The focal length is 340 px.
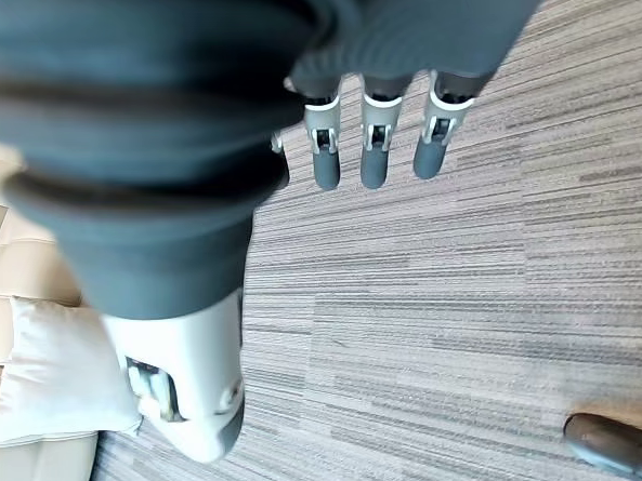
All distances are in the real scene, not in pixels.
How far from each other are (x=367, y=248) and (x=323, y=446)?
426 mm

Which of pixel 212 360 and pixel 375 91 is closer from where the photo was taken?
pixel 212 360

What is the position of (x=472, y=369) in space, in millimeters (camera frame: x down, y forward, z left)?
(219, 581, -257)

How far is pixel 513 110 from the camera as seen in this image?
0.659 metres

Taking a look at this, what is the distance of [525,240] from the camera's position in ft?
1.938

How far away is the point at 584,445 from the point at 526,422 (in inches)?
2.84

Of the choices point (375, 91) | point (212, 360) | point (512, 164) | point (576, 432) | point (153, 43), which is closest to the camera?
point (153, 43)

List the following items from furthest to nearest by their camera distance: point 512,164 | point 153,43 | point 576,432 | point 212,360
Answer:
point 512,164
point 576,432
point 212,360
point 153,43

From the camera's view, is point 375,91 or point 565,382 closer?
point 375,91

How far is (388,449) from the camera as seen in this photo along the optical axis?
2.028 feet

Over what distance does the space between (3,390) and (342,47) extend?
4.089 ft

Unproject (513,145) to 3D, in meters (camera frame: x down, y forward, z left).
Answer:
(-0.173, 0.641, -0.350)

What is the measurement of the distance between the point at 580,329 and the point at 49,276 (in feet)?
4.434

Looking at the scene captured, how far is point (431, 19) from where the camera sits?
0.200ft

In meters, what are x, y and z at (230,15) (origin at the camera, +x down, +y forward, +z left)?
(-0.028, 0.044, 0.011)

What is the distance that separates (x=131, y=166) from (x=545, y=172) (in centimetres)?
69.6

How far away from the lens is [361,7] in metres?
0.055

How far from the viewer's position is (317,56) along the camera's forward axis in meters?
0.064

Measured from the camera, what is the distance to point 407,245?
70.8cm

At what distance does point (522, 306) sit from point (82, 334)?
1.141 metres

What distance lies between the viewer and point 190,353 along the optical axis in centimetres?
6.6

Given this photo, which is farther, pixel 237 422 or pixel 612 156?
pixel 612 156

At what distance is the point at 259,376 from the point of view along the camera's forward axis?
2.699ft
